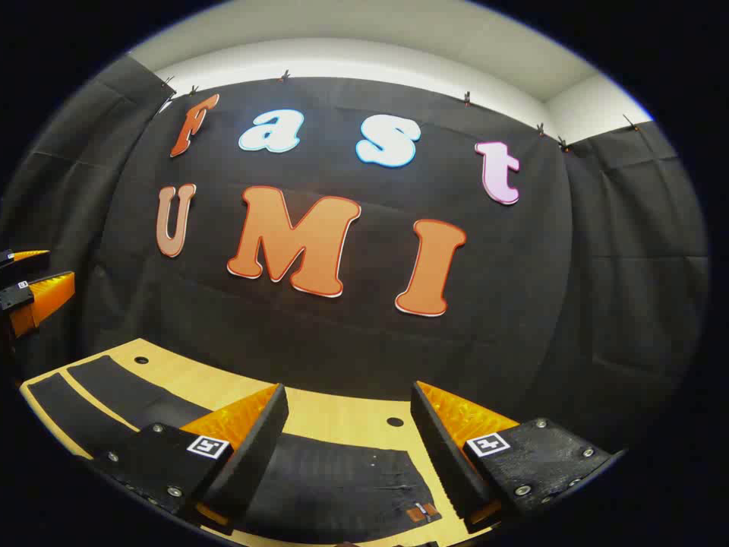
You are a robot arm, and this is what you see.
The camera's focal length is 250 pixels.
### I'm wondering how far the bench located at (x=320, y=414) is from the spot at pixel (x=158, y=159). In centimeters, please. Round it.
about 122 cm

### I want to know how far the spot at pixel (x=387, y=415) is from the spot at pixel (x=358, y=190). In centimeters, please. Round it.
about 76 cm

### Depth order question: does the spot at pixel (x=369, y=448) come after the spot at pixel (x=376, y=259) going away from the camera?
nope

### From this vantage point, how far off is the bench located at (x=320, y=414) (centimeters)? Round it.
about 58 cm

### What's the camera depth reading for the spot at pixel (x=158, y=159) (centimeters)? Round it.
about 61 cm

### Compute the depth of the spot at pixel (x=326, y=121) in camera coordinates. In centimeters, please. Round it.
about 64 cm

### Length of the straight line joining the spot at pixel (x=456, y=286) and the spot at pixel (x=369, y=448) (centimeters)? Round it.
about 56 cm

